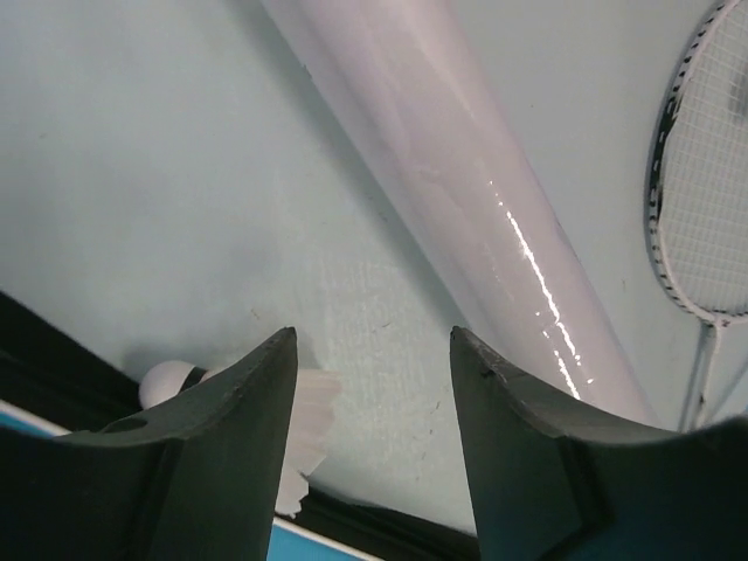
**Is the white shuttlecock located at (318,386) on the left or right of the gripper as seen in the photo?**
Left.

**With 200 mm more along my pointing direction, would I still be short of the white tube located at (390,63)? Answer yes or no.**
No.

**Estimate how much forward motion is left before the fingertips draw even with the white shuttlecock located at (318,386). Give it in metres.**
0.029 m.

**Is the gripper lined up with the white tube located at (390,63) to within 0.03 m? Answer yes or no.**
No.

